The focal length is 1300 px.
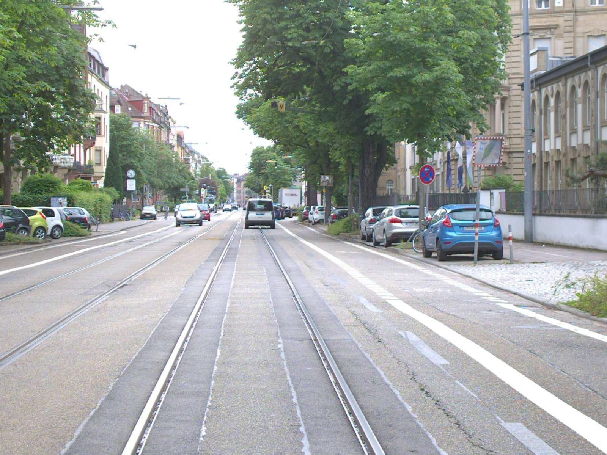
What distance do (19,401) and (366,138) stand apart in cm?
5098

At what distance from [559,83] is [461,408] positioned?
196 ft

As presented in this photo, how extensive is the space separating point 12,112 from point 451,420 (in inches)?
1946

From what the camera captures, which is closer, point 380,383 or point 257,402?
point 257,402

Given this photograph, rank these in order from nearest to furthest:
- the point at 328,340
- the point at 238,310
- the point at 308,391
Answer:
the point at 308,391 → the point at 328,340 → the point at 238,310

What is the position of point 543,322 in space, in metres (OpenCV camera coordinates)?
(3.14, 1.23, 17.08)

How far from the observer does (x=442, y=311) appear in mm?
18456

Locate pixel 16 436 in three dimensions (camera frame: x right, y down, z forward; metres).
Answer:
(-1.84, 1.33, 8.30)

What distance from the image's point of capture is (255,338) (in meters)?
14.4

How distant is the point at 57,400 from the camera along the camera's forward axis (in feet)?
32.2

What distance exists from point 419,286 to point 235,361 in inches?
465

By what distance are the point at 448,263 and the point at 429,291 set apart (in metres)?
9.86

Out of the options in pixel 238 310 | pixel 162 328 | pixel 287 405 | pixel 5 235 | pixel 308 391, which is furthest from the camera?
pixel 5 235

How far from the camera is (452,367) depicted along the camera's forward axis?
12.0 m

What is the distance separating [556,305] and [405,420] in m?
12.1

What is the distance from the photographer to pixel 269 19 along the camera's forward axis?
5416 cm

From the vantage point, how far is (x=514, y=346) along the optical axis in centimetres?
1384

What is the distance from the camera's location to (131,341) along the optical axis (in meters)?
13.9

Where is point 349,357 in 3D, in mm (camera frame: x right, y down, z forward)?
(445, 1252, 12585)

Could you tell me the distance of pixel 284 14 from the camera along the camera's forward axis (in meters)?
53.8

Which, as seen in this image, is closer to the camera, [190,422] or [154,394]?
[190,422]

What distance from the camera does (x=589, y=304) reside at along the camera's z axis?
19.6 m

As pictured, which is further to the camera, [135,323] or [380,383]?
[135,323]
